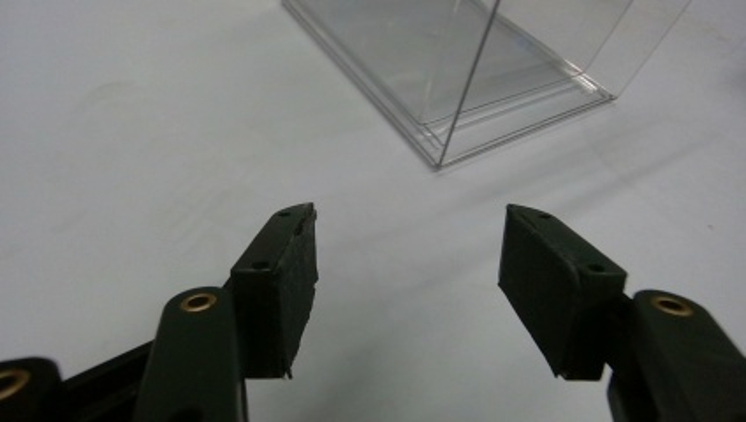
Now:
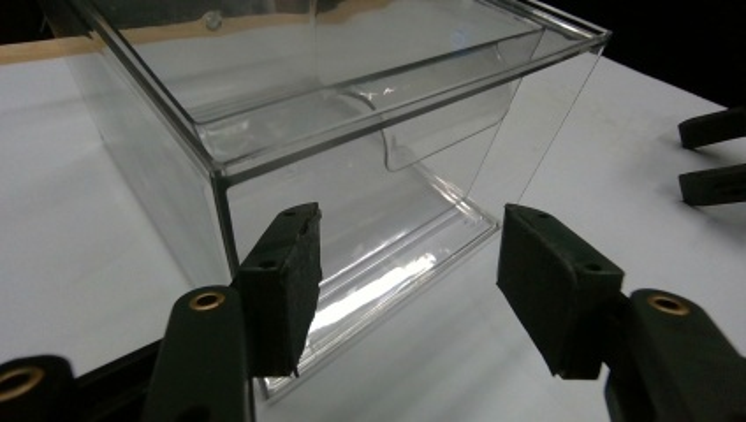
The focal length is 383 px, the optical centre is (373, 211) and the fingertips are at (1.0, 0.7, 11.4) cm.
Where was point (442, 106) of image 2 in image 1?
out of view
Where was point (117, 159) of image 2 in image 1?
[294, 13]
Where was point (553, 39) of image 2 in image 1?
out of view
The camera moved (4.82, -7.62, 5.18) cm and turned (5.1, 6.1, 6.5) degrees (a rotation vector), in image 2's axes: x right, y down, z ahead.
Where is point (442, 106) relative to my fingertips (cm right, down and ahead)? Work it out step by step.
Match in image 1: out of view, so can't triangulate
Depth by eye ≈ 9.6 cm
Right of the camera = (x − centre x) × depth ÷ focal length = (442 − 373) × 9.6 ÷ 383 = 1.7 cm
Down from the camera = (y − centre y) × depth ÷ focal length = (106 − 211) × 9.6 ÷ 383 = -2.6 cm
From the fingertips = (right, down, depth) − fingertips = (1.7, -2.6, 9.6) − (1.0, 0.7, 11.4) = (0.7, -3.3, -1.8) cm
Between the fingers? no
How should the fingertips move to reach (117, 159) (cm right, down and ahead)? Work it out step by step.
Match in image 1: (294, 13)
Lens distortion: small
With the camera's turn undone = (294, 13) rotated by (-5.1, -6.1, -6.5) degrees = (234, 61)
Parallax in x = 234 − 117 = 117 px
Pixels from centre = 234 − 373 = -139 px
Depth = (focal length × move right − pixels from centre × move ahead) ÷ parallax = (383 × 4.82 − (-139) × 5.18) ÷ 117 = (1846.06 − (-720.02)) ÷ 117 = 2566.08 ÷ 117 = 21.9 cm
Right of the camera ≈ -14.8 cm
Down from the camera ≈ -3.0 cm
From the fingertips = (right, down, depth) − fingertips = (-14.8, -3.0, 21.9) − (1.0, 0.7, 11.4) = (-15.8, -3.7, 10.5) cm
Between the fingers? no
